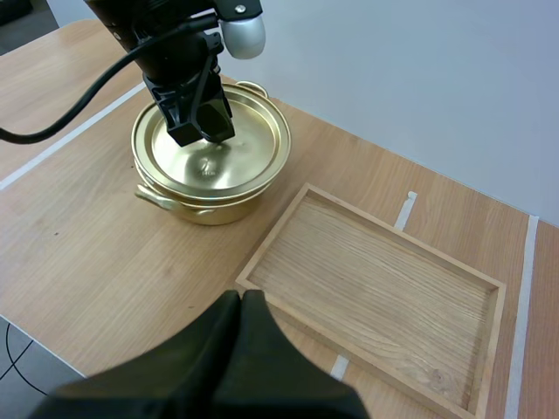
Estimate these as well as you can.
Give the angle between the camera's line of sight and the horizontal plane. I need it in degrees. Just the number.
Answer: 55
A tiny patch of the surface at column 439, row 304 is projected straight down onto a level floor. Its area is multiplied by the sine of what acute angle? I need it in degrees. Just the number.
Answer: 90
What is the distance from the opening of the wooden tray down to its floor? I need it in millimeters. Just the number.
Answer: 16
